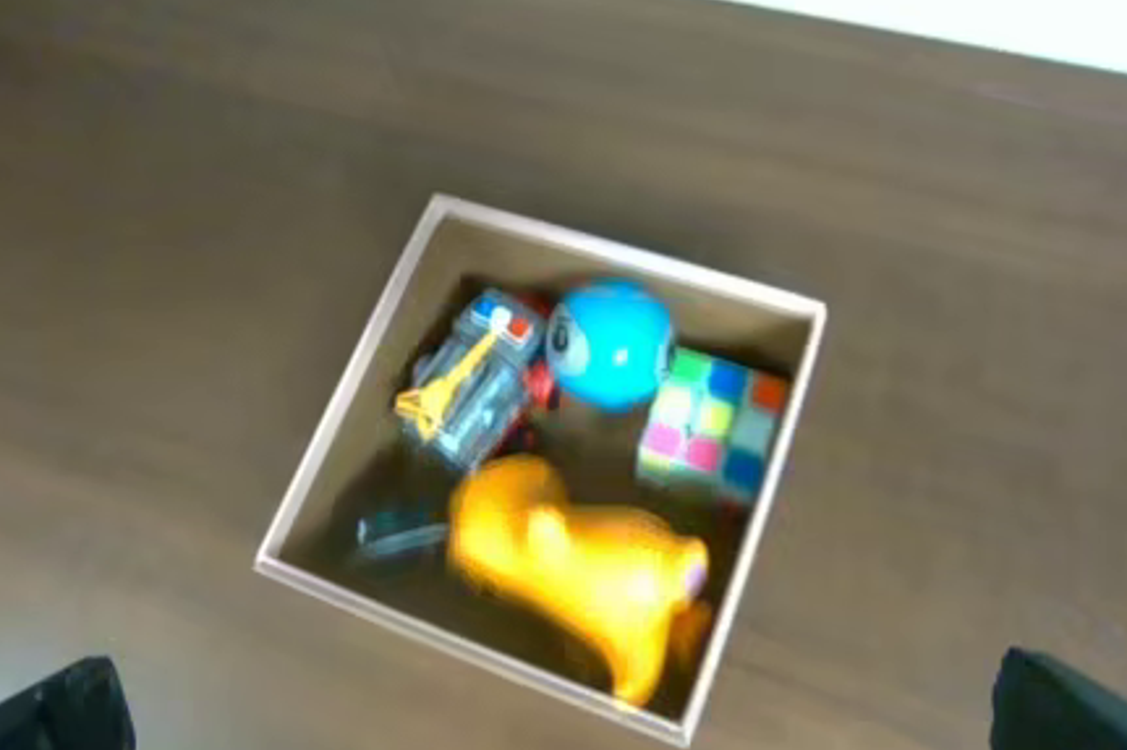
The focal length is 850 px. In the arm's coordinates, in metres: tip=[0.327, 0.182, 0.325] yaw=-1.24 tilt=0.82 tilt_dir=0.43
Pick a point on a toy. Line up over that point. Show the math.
Toy: at (592, 565)
Where the gripper would land: (611, 728)
Offset right in the picture ~ -0.005 m
Offset up in the picture ~ 0.061 m
Picture right, in the arm's axes = (cos(yaw), sin(yaw)) = (cos(-1.24), sin(-1.24)) = (0.325, -0.946)
Picture up, in the arm's axes = (-sin(yaw), cos(yaw)) = (0.946, 0.325)
Move = offset right * picture right + offset up * picture up = -0.005 * (0.325, -0.946) + 0.061 * (0.946, 0.325) = (0.056, 0.025) m
Target = tip + move = (0.327, 0.182) + (0.056, 0.025) = (0.383, 0.207) m
Length of the move = sqrt(0.056**2 + 0.025**2) = 0.061 m
Lined up before moving (within 0.02 m)? 0.061 >= 0.02, so no
